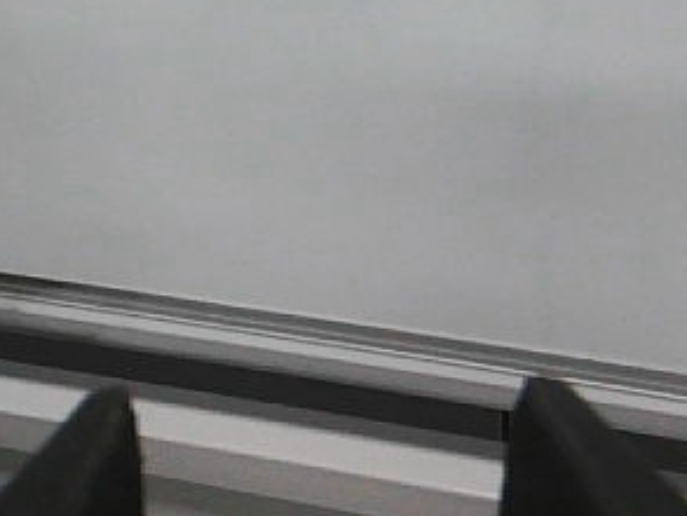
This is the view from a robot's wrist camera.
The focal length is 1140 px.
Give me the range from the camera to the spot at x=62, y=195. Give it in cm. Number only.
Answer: 30.4
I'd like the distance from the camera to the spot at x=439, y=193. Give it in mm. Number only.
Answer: 268
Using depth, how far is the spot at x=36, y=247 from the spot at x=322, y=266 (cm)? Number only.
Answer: 8.4
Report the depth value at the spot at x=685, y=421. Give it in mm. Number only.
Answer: 289
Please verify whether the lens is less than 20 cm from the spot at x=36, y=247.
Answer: No
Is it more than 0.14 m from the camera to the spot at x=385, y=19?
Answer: Yes
